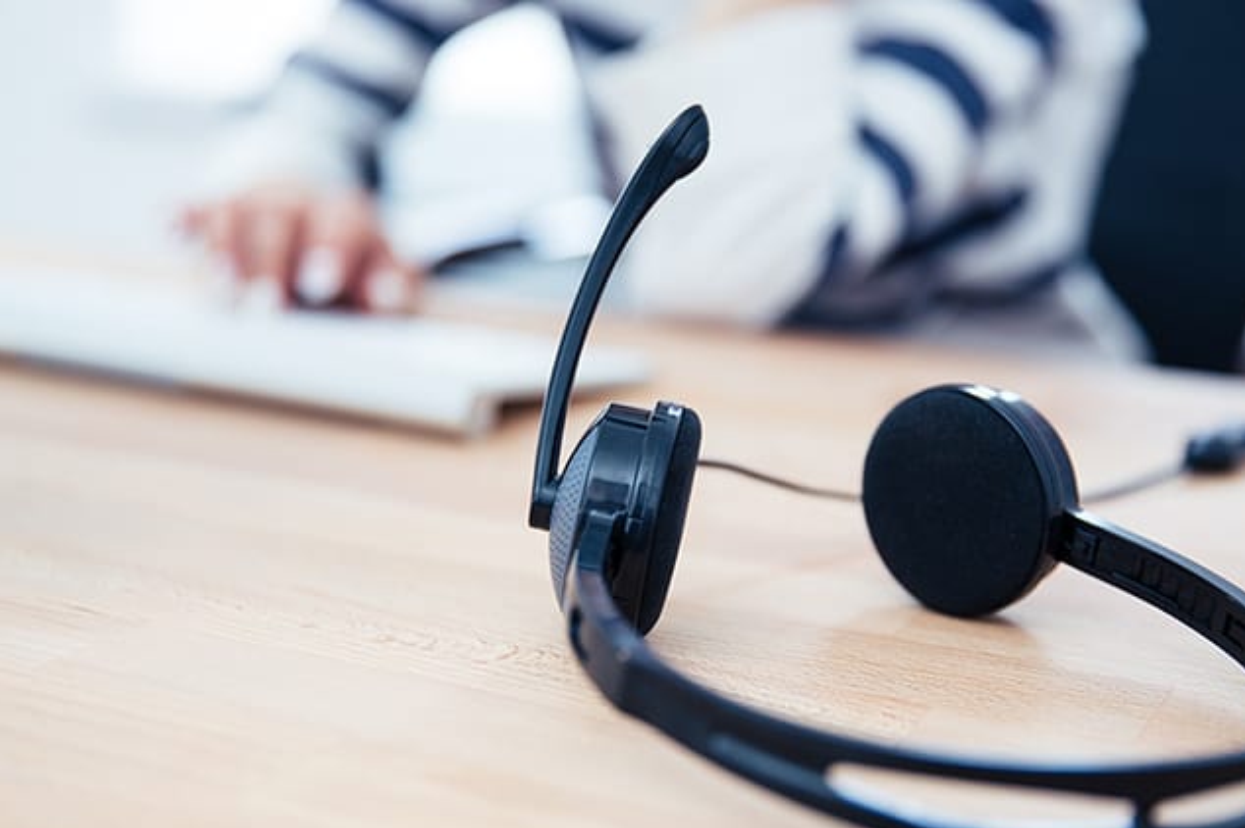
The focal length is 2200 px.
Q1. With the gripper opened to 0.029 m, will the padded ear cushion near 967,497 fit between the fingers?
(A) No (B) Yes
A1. A

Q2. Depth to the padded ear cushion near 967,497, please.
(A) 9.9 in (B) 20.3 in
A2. B

